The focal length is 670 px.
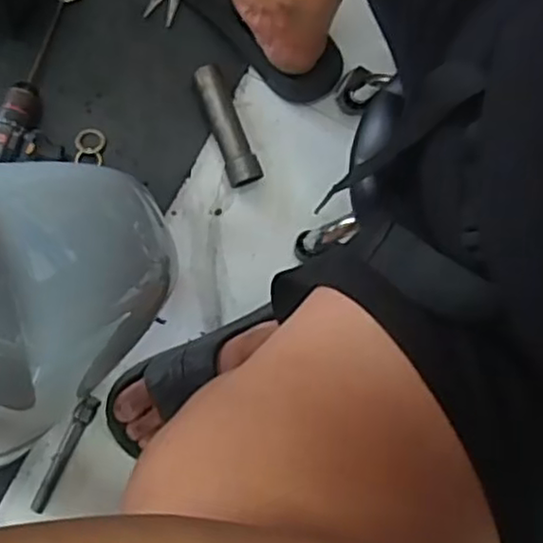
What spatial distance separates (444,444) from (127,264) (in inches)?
12.49

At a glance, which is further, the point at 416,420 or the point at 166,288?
the point at 166,288

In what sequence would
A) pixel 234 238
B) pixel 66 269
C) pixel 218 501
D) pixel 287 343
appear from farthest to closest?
pixel 234 238, pixel 66 269, pixel 287 343, pixel 218 501

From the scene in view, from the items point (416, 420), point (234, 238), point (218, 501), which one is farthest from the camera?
point (234, 238)

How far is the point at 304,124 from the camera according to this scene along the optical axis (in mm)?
848

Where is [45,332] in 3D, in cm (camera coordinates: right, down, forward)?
(-16.9, 4.6, 49.4)

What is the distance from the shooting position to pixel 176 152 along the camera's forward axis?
813 mm

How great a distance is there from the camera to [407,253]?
0.435 metres

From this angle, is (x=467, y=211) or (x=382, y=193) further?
(x=382, y=193)

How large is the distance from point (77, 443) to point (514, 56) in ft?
1.939

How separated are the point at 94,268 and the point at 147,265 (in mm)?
71

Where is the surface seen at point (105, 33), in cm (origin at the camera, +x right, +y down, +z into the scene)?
(-21.0, -30.4, 81.3)

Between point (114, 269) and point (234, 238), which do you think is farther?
point (234, 238)

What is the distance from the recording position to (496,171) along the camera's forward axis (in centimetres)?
36.8

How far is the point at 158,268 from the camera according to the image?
621mm

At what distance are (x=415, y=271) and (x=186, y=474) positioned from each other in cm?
18.2

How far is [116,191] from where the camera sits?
23.45 inches

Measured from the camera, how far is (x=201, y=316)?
788 mm

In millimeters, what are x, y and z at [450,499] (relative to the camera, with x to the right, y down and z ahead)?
(81, 104, 347)

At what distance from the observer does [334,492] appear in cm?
33.1

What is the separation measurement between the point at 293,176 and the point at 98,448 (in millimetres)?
390

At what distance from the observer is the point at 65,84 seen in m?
0.796
